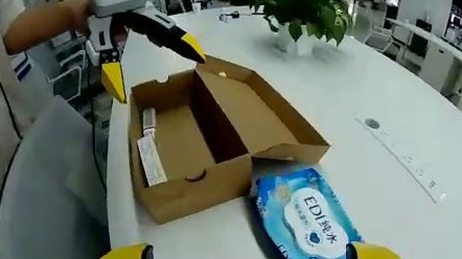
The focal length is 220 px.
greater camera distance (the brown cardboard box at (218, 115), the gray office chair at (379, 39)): the gray office chair
